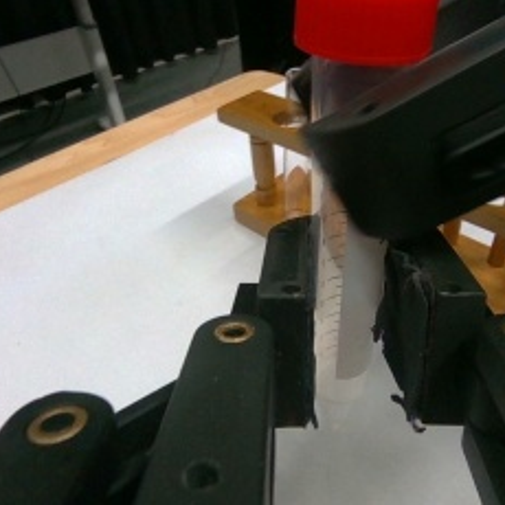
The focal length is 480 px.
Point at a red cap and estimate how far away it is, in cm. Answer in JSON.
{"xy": [365, 16], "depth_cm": 6.0}
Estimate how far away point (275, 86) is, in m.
0.523
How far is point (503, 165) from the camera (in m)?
0.070
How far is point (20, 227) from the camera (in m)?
0.345
